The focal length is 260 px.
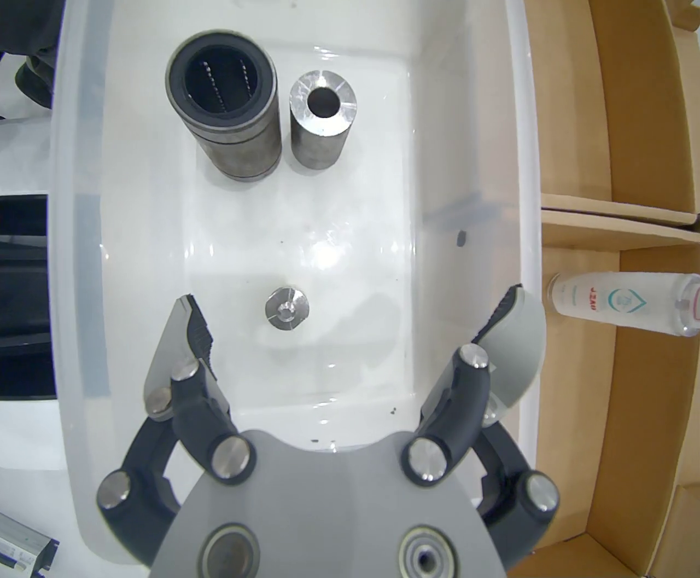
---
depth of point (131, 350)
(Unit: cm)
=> approx. 17.5 cm
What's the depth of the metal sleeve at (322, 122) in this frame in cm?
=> approx. 14.6 cm
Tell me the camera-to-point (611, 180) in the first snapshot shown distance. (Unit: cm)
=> approx. 23.6 cm
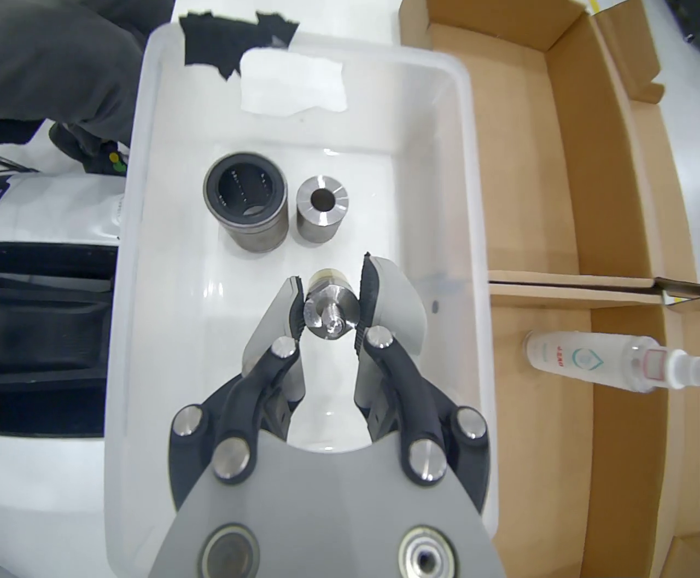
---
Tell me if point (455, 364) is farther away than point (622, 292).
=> no
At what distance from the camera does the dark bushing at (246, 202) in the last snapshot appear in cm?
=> approx. 21.1 cm
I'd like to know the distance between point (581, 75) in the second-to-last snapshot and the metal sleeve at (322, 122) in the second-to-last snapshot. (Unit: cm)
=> approx. 28.5 cm
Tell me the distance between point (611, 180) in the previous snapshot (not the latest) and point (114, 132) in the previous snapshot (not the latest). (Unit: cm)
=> approx. 42.7 cm
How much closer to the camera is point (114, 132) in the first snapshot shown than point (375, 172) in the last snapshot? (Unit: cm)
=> 8.9 cm
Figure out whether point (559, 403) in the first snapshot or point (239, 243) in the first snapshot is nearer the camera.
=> point (239, 243) in the first snapshot
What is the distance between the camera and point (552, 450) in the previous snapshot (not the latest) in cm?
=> approx. 23.3 cm
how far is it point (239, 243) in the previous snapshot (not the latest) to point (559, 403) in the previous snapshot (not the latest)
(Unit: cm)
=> approx. 32.0 cm
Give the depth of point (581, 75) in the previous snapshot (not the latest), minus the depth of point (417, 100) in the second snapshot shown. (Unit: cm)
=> 3.5 cm
